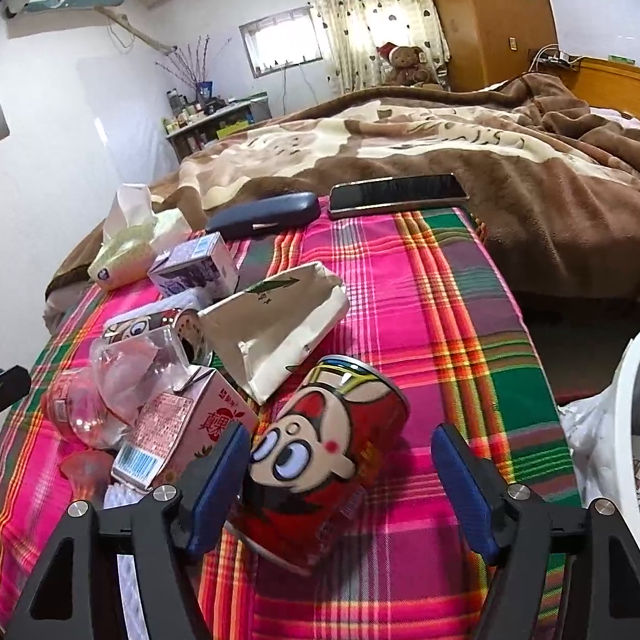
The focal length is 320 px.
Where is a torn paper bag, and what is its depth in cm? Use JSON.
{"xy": [278, 325], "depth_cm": 20.4}
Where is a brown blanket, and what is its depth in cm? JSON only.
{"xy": [503, 157], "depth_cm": 47.2}
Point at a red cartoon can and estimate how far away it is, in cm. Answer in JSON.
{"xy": [324, 459], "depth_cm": 10.9}
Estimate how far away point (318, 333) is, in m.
0.193
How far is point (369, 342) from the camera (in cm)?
20.4
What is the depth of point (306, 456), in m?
0.109
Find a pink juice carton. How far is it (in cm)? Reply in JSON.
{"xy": [179, 424], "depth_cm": 12.9}
